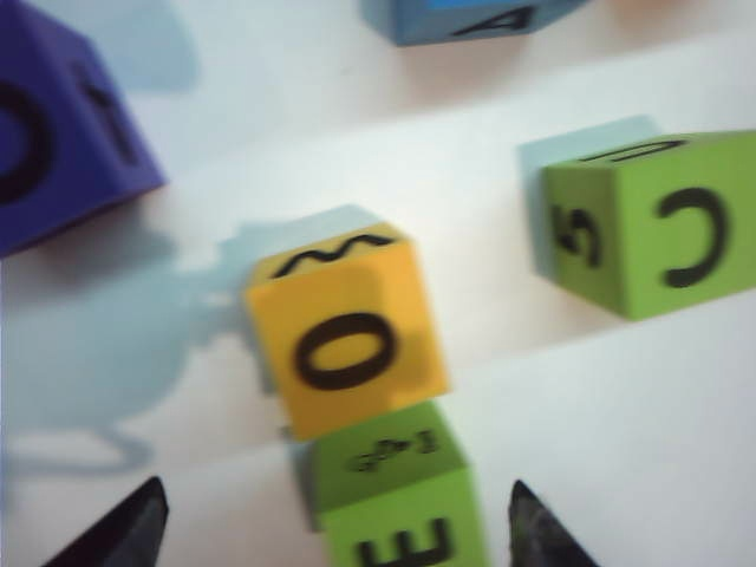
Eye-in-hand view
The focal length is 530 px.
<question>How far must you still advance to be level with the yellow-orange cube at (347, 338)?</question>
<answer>Roughly 65 mm ahead of the tips.</answer>
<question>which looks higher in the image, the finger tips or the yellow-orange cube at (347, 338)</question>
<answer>The yellow-orange cube at (347, 338) is higher in the image.</answer>
